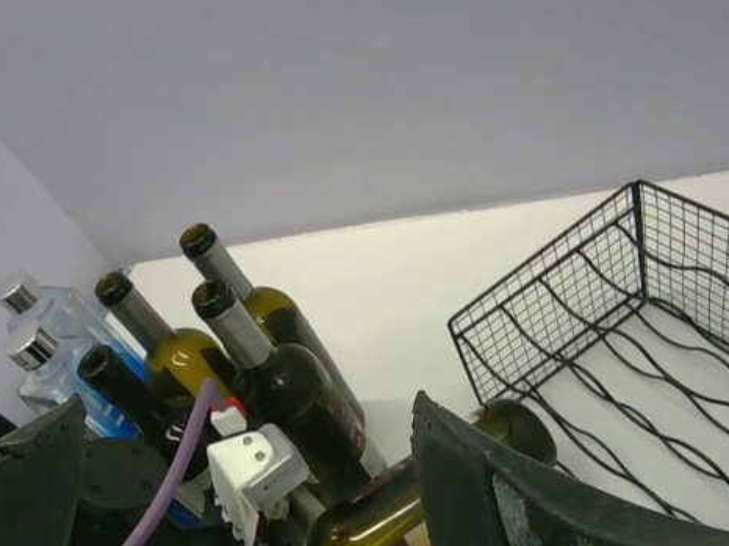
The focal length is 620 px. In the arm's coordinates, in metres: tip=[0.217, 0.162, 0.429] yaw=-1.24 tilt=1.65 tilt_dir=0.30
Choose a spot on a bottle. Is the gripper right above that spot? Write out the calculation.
Bottle: at (274, 310)
Where the gripper would land: below the image
Offset right in the image ≈ -0.097 m
Offset up in the image ≈ 0.291 m
Image right, in the arm's axes = (cos(yaw), sin(yaw)) = (cos(-1.24), sin(-1.24)) = (0.325, -0.946)
Image up, in the arm's axes = (-sin(yaw), cos(yaw)) = (0.946, 0.325)
Move = offset right × image right + offset up × image up = -0.097 × (0.325, -0.946) + 0.291 × (0.946, 0.325) = (0.244, 0.186) m
Goal = tip + move = (0.217, 0.162) + (0.244, 0.186) = (0.461, 0.348) m
Distance to move = √(0.244² + 0.186²) = 0.307 m
Lined up (within 0.02 m)? 0.307 ≥ 0.02, so no
